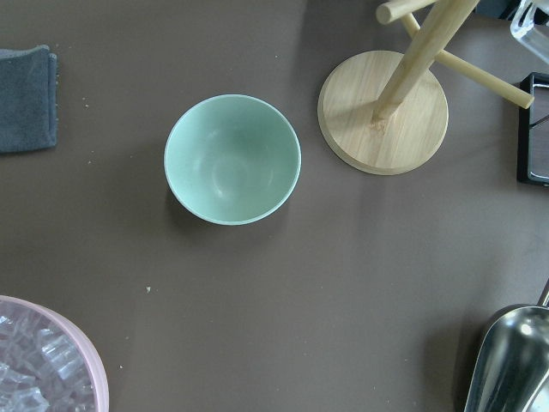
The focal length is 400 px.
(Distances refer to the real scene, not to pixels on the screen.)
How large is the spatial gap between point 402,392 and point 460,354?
7.3 centimetres

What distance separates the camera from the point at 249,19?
1.597ft

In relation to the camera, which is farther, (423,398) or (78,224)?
(78,224)

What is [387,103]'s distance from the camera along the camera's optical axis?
416mm

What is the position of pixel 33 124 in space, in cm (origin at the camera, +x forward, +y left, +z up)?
(43.7, 26.8, 8.8)

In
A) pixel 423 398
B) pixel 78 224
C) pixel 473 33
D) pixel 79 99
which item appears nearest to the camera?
pixel 423 398

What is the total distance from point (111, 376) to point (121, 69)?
34.2 centimetres

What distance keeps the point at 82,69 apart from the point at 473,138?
1.529 ft

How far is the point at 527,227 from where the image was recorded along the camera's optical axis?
1.458 ft

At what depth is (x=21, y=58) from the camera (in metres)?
0.456

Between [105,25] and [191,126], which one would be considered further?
[105,25]

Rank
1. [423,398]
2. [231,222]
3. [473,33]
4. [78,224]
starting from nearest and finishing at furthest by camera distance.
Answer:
[231,222] < [423,398] < [78,224] < [473,33]

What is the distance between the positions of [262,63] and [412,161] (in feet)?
0.691

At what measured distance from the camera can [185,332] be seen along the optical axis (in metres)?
0.413

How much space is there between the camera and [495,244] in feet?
1.442

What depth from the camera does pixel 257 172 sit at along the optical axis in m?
0.435

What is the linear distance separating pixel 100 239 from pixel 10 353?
0.433 feet

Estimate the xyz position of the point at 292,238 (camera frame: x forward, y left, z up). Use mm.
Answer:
(436, -19, -37)

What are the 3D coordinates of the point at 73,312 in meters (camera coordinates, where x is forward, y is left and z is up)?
(0.414, 0.211, -0.113)

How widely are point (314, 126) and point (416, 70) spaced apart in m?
0.140

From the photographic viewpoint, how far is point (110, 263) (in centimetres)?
42.5

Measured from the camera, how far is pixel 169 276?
0.424 meters
